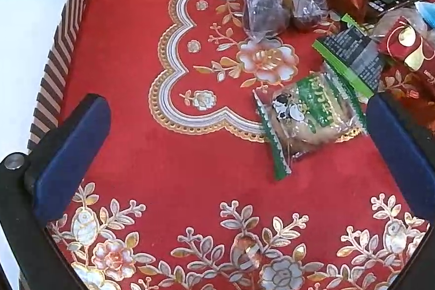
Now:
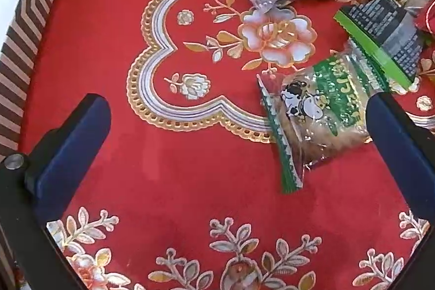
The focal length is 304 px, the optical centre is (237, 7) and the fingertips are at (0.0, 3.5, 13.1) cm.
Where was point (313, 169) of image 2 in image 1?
[298, 160]
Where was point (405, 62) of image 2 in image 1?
[368, 78]
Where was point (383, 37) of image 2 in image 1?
[351, 59]
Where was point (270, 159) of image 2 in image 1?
[265, 154]
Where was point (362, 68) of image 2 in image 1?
[334, 83]
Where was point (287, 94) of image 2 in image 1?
[277, 103]
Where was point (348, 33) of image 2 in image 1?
[323, 57]
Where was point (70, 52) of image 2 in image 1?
[97, 73]
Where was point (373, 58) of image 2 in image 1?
[343, 76]
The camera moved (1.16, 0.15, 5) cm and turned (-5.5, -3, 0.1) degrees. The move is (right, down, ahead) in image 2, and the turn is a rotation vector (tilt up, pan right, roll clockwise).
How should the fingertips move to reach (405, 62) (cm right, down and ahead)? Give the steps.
Same point in image 1: (368, 78)
Lens distortion: too large to triangulate
Depth ≈ 15.1 cm
Right of the camera ≈ 9.5 cm
Down from the camera ≈ 3.1 cm
Offset = (right, down, depth) - fingertips = (9.5, 3.1, 15.1) - (0.0, 3.5, 13.1) = (9.5, -0.4, 2.0) cm
Between the fingers? no
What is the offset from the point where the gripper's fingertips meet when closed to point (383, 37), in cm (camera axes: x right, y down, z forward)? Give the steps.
Same point in image 1: (351, 59)
Lens distortion: too large to triangulate
Depth ≈ 15.9 cm
Right of the camera ≈ 8.4 cm
Down from the camera ≈ 1.7 cm
Offset = (right, down, depth) - fingertips = (8.4, 1.7, 15.9) - (0.0, 3.5, 13.1) = (8.4, -1.8, 2.8) cm
Between the fingers? no
